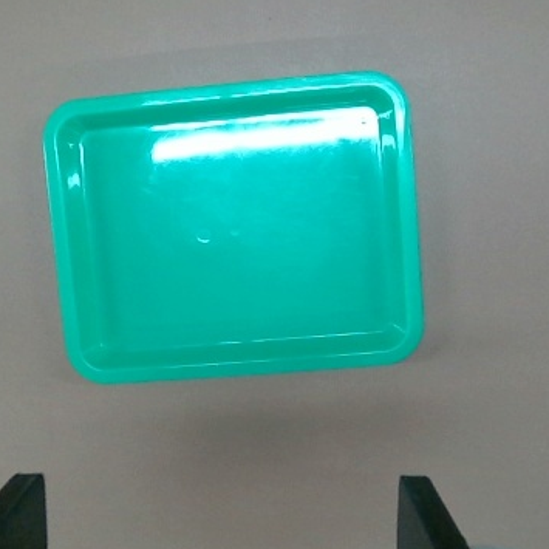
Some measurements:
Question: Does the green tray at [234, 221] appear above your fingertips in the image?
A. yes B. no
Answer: A.

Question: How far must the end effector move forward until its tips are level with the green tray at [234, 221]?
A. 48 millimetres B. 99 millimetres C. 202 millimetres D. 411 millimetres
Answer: D.

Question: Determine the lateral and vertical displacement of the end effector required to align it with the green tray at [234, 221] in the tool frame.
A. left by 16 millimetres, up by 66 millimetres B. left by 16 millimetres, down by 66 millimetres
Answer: A.

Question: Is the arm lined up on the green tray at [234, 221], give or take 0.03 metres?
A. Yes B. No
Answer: B.

